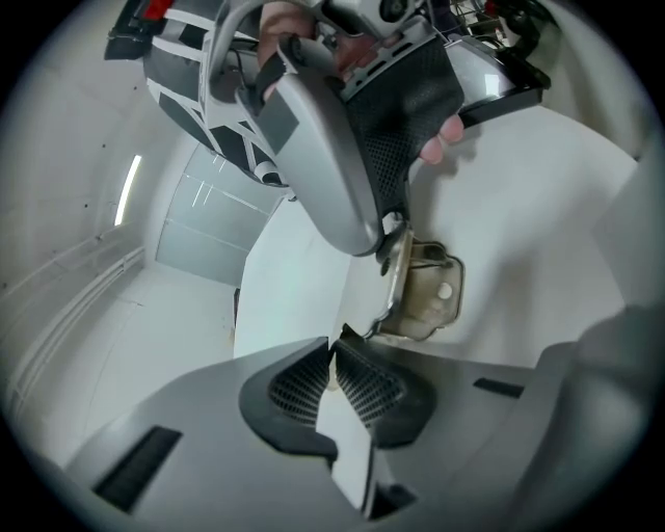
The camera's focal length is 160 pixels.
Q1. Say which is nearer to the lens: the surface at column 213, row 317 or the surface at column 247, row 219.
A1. the surface at column 213, row 317

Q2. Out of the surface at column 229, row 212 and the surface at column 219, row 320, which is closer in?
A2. the surface at column 219, row 320

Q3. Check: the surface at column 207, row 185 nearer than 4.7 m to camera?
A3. yes

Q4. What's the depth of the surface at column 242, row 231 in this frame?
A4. 3.65 m

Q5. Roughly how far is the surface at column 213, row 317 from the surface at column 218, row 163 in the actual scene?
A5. 3.47 m

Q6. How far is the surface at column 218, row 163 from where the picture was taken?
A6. 2.79 m

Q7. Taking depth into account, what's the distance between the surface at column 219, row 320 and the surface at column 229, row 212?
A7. 2.53 m

